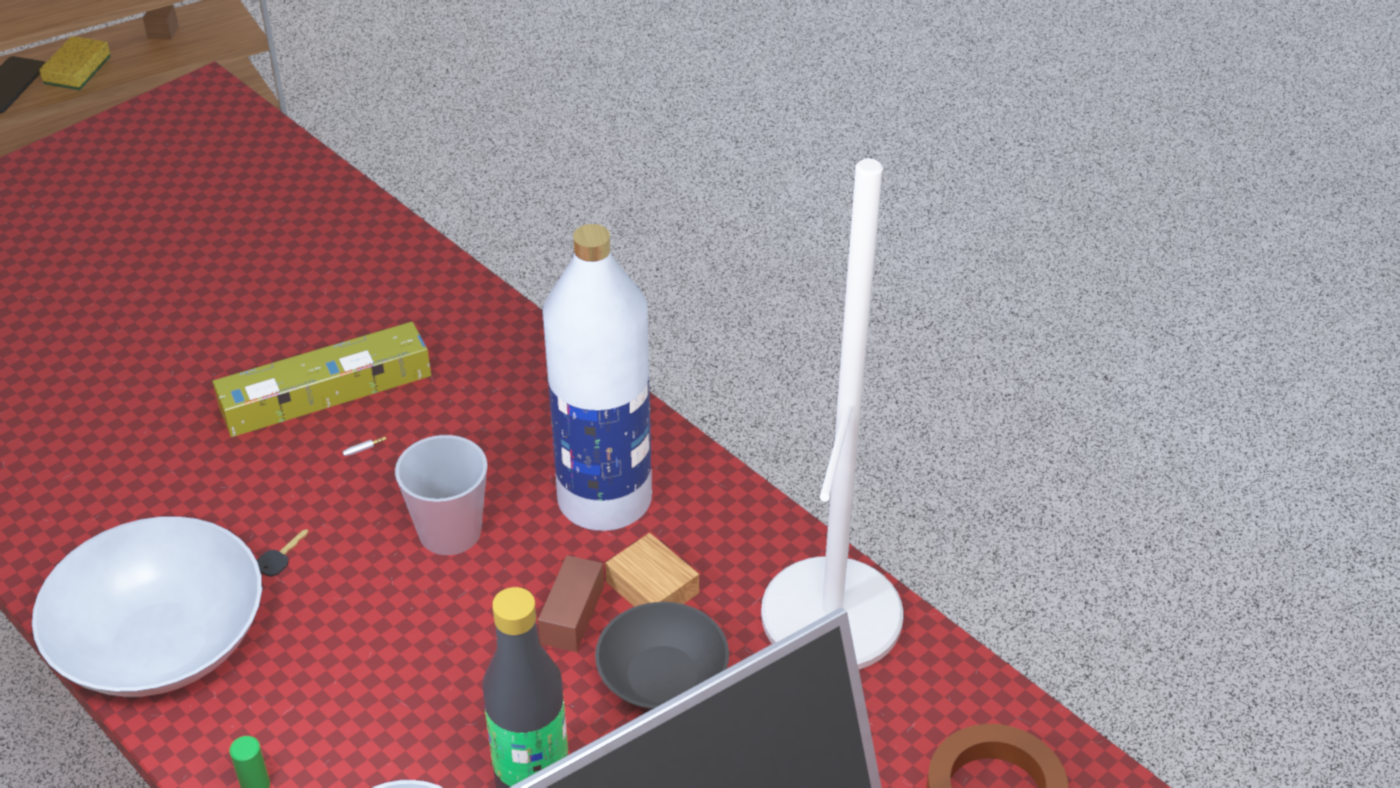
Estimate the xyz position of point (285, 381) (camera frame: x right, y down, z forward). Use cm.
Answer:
(-39.9, -1.2, 175.1)

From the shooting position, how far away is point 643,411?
5.221 ft

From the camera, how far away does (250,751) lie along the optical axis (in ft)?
4.677

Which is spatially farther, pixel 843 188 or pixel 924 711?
pixel 843 188

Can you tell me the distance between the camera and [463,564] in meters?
1.635

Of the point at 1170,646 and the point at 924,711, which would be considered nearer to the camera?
the point at 924,711

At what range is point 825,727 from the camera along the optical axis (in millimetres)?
1353

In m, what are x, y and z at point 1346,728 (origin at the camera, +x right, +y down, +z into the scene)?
(0.831, 0.430, 2.340)

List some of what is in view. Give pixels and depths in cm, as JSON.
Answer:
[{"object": "block", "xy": [651, 574], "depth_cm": 159.3}, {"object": "plug", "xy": [362, 446], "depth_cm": 173.2}]

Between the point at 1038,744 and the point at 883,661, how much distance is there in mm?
156

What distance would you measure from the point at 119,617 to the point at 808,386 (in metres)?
1.398

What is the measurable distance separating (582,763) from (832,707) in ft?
0.690

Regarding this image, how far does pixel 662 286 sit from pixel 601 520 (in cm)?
133.6

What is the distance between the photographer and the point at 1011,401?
2.769m

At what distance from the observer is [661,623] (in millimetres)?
1566

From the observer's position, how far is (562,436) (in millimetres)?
1599

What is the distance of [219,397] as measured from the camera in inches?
68.33

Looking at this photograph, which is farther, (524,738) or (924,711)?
(924,711)
